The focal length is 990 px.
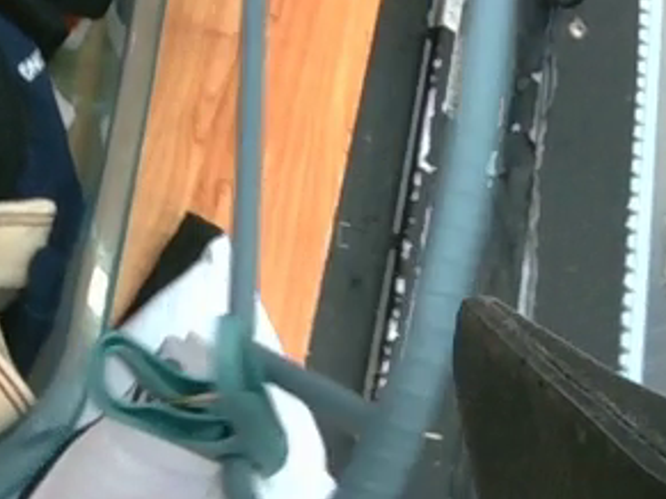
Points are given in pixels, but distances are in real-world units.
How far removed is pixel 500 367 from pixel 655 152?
461mm

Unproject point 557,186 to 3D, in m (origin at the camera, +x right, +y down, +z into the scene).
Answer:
(0.114, -0.034, 0.532)

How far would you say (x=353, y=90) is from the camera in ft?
1.70

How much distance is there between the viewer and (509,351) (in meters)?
0.13

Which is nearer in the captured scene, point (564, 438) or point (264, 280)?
point (564, 438)

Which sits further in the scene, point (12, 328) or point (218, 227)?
point (218, 227)

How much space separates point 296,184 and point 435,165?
7.7 cm

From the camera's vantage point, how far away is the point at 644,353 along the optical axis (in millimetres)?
516

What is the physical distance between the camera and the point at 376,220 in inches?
19.80

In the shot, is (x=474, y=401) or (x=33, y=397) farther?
(x=33, y=397)

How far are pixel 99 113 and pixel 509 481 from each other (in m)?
0.33

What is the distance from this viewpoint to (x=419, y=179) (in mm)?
515

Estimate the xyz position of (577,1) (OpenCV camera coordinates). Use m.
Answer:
(0.131, -0.136, 0.550)

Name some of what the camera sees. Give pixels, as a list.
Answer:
- clip (207, 394)

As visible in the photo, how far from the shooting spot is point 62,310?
36.3cm

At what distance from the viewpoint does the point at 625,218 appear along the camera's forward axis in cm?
53.9

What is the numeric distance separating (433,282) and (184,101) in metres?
0.33

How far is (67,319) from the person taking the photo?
35.5cm
